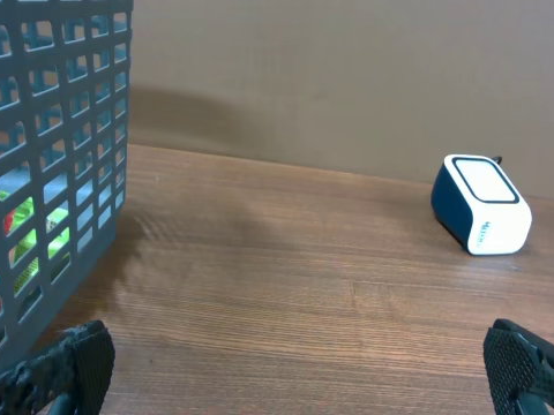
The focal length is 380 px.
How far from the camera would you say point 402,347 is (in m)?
0.316

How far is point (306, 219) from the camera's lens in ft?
1.571

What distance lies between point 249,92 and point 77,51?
357mm

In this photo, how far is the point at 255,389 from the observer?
0.271 meters

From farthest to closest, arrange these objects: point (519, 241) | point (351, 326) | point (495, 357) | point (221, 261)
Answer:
point (519, 241) → point (221, 261) → point (351, 326) → point (495, 357)

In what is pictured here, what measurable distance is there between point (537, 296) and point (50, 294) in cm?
46.6

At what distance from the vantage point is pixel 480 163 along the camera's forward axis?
48.8cm

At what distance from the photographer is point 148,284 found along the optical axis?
1.157 ft

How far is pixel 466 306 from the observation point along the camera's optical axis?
1.208 feet

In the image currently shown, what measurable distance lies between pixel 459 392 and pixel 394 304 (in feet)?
0.315

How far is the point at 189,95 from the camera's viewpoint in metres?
0.580

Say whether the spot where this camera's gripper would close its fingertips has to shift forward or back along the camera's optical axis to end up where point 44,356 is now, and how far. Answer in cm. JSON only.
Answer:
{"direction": "back", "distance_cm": 2.0}

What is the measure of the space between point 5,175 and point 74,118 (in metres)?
0.064

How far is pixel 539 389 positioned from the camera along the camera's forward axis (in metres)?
0.072

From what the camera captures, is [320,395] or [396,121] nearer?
[320,395]

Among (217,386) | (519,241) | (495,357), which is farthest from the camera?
(519,241)

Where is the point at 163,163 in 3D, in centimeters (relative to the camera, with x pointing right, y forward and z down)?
(-17.1, 57.7, -6.7)

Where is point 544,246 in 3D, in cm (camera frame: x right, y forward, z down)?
(36.5, 48.6, 5.3)

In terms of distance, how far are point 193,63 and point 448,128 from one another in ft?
1.322

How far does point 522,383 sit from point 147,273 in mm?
338

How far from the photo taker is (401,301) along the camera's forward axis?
36.6cm

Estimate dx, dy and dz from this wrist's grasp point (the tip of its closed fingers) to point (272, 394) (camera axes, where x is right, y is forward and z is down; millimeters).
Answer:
(-8, 174, 101)

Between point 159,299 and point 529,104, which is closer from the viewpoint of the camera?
point 159,299

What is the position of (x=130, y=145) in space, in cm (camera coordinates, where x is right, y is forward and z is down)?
(-23.4, 61.9, -10.0)

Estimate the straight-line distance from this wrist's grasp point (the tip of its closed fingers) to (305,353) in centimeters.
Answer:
22.4

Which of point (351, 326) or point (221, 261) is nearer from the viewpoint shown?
point (351, 326)

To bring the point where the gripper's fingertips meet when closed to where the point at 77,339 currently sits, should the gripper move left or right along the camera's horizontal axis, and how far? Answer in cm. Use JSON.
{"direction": "left", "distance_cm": 4.9}
